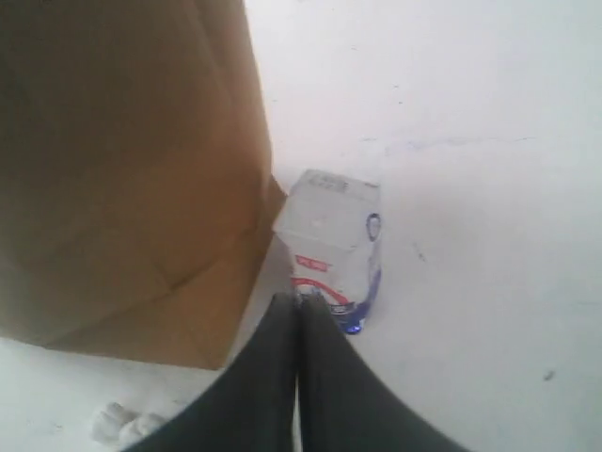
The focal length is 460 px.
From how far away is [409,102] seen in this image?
42.8 centimetres

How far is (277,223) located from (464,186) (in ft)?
0.616

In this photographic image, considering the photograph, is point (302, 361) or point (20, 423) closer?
point (302, 361)

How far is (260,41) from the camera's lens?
526 mm

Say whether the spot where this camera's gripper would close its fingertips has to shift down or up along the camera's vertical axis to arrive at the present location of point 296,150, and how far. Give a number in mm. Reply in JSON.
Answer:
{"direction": "up", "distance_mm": 81}

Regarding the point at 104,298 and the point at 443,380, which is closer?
the point at 104,298

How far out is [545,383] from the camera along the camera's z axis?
26.5 centimetres

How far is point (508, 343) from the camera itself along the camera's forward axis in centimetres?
28.1

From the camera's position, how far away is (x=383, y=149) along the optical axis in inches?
15.56

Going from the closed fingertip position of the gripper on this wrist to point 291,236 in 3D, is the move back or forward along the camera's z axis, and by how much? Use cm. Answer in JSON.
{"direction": "forward", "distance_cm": 11.0}

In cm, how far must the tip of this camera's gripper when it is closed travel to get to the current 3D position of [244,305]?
19.1

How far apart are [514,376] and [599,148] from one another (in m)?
0.201

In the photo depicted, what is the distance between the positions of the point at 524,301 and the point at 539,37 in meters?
0.293

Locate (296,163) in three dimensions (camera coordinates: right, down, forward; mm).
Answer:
(-3, -37, 399)

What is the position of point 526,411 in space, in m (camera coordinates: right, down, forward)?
(0.125, 0.113, 0.258)

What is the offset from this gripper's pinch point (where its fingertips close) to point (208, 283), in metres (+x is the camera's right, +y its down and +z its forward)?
(-0.048, 0.010, 0.128)

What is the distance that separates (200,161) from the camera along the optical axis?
19.1 centimetres

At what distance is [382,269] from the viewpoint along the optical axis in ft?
1.062

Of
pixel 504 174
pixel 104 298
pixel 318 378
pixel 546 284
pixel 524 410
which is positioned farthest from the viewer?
pixel 504 174

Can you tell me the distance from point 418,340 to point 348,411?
236 millimetres

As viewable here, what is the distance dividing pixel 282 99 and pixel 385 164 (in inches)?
5.26

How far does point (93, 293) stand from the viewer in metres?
0.215

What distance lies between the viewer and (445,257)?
1.057 ft

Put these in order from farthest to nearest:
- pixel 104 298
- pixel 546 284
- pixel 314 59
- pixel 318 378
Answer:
1. pixel 314 59
2. pixel 546 284
3. pixel 104 298
4. pixel 318 378

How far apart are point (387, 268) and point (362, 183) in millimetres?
106

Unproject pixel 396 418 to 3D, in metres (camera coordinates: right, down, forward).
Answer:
(0.014, 0.031, 0.068)
